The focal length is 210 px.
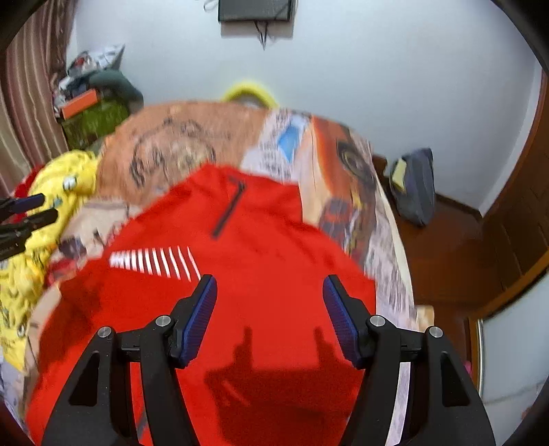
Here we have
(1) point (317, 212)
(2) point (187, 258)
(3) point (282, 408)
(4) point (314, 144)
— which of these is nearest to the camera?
(3) point (282, 408)

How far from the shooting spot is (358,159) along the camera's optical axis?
0.508 meters

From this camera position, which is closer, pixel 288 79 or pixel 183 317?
pixel 183 317

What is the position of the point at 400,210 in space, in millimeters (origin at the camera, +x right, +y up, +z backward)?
(814, 102, -1110)

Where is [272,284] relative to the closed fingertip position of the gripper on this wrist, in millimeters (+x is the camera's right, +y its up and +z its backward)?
(5, -33, -117)

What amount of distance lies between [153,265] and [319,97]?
1.213 m

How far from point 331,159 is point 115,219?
539mm

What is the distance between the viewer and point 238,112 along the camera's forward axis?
0.548m

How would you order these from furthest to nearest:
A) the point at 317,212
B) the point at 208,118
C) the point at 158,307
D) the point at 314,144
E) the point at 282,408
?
the point at 208,118 > the point at 314,144 > the point at 317,212 > the point at 158,307 > the point at 282,408

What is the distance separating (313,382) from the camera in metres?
0.170

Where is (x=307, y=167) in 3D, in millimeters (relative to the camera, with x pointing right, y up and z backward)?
(83, 124, -429)

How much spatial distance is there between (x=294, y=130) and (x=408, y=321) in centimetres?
46.5

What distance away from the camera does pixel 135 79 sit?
1.047m

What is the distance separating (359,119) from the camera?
3.529 feet

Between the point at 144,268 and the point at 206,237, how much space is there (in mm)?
99

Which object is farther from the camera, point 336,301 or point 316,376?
point 316,376

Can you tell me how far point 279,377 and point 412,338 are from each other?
0.161 metres

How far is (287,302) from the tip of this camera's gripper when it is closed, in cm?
11.6

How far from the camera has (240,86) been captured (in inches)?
42.15

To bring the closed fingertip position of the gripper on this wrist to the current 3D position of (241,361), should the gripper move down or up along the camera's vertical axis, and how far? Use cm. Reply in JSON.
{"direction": "down", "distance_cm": 9.9}

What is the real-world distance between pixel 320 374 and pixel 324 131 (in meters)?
0.538

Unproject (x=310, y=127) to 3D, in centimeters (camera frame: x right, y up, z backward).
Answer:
(10.9, 25.7, -49.9)

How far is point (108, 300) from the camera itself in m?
0.211

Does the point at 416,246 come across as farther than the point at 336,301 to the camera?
Yes

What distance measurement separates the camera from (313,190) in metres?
0.415

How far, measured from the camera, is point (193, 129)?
495 mm

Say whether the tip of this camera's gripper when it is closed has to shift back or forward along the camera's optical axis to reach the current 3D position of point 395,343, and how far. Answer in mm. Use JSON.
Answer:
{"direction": "back", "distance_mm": 72}
